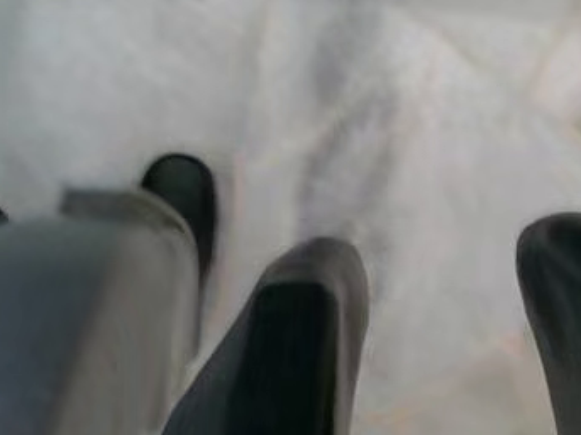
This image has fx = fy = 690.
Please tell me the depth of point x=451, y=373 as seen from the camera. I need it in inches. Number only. 25.7
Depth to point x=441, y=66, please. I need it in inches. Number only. 24.2
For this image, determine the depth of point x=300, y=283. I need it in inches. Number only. 2.9
